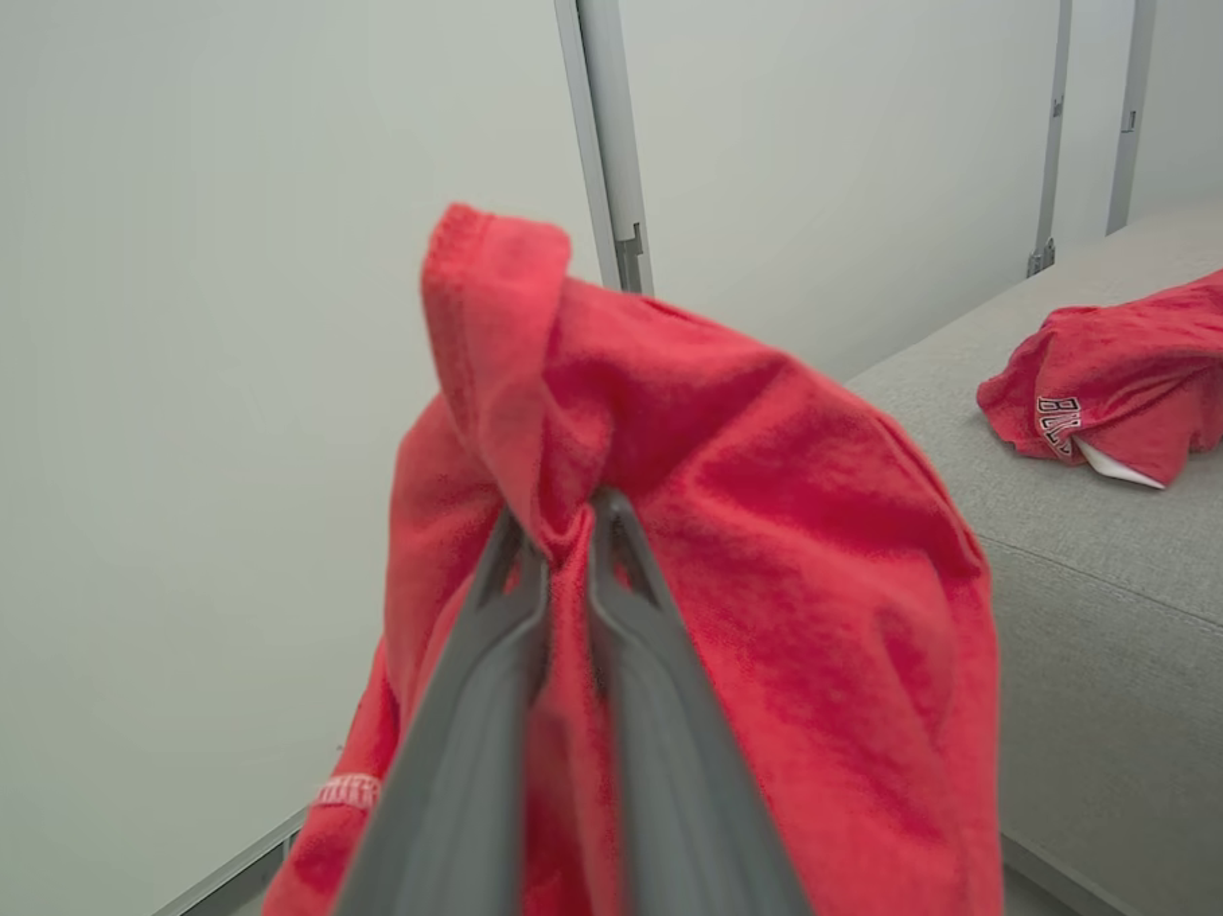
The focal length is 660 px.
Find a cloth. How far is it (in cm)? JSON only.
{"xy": [1149, 374], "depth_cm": 38.8}
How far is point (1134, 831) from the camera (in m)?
0.372
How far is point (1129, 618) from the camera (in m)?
0.356
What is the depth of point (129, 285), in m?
0.463
